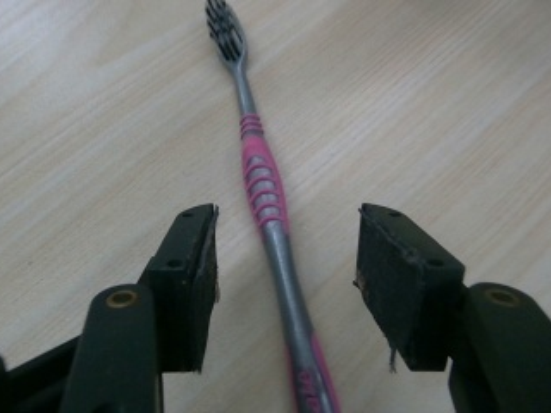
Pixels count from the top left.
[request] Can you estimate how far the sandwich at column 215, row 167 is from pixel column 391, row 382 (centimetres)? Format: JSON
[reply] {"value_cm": null}
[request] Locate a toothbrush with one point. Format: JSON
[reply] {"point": [264, 184]}
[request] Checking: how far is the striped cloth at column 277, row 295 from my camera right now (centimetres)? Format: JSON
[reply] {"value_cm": null}
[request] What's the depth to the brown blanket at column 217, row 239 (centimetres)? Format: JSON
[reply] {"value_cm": null}
